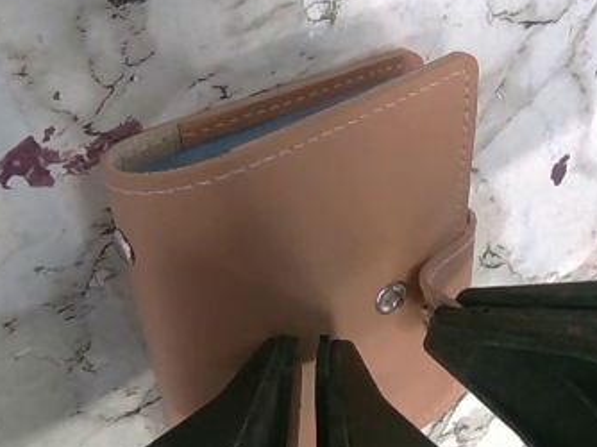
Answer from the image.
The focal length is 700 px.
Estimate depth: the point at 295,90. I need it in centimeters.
14.0cm.
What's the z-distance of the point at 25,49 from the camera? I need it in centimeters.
11.1cm.
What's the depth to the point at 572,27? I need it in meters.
0.184m.
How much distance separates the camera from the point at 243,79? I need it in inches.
5.3in.
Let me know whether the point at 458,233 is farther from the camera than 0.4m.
No.
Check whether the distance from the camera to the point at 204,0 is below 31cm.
Yes.
